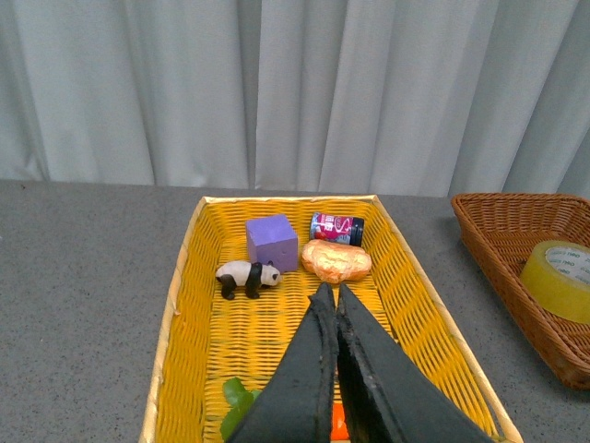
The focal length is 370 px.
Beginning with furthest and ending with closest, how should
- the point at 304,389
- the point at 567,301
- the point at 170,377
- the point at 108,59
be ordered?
the point at 108,59
the point at 567,301
the point at 170,377
the point at 304,389

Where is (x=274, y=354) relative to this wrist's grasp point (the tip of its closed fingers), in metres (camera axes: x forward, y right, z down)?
(0.300, -0.033, 0.121)

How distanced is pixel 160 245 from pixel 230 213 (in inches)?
4.59

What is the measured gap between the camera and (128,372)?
0.380 m

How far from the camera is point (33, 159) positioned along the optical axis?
702mm

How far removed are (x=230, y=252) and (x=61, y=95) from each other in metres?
0.402

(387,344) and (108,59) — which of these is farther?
(108,59)

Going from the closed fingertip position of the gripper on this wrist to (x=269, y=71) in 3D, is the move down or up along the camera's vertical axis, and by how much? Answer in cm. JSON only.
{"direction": "up", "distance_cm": 26.5}

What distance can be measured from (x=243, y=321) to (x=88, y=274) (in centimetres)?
23.5

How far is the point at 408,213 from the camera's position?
68.1 cm

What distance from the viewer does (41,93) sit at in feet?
2.016

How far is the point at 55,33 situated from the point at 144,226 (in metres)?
0.325

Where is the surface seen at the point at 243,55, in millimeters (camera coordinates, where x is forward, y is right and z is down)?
(601, -84, -281)

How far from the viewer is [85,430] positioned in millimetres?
330

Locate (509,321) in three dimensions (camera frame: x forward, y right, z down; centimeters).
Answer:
(46.9, 27.6, 12.1)

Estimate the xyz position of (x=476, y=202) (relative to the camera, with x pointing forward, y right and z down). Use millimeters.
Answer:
(615, 305, -42)

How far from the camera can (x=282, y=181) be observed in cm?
71.7

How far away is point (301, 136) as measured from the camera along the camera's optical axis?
2.200ft

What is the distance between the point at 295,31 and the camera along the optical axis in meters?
0.559

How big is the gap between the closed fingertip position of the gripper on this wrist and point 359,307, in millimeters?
16

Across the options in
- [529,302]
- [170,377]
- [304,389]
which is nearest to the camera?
[304,389]

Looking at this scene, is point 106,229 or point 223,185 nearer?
point 106,229

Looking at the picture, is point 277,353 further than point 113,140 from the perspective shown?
No

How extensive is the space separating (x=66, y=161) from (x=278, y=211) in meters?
0.430

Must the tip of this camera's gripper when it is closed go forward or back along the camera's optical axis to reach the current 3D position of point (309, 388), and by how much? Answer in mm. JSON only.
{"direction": "back", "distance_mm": 38}

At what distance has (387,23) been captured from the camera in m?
0.558

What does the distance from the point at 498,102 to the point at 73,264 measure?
2.440 feet
